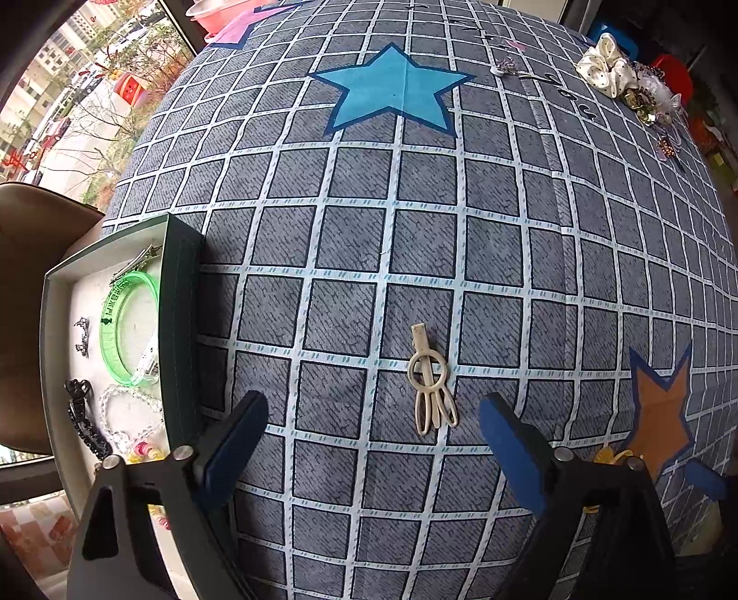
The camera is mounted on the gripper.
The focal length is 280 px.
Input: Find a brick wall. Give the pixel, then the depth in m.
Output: I can't see the brick wall here.
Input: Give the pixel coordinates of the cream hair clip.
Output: (430, 381)
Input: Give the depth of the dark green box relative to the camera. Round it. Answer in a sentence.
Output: Looking through the camera, the dark green box is about 0.13 meters away.
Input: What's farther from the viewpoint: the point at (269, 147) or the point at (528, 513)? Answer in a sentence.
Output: Between the point at (269, 147) and the point at (528, 513), the one lying at greater depth is the point at (269, 147).
